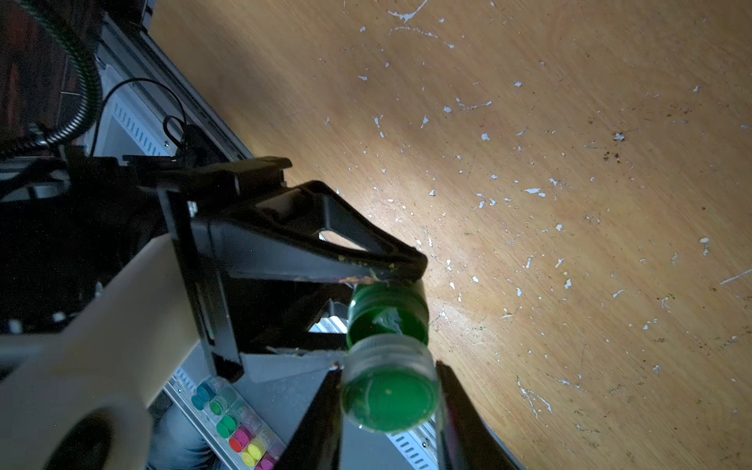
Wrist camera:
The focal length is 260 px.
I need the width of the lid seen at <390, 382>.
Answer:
0.028 m.
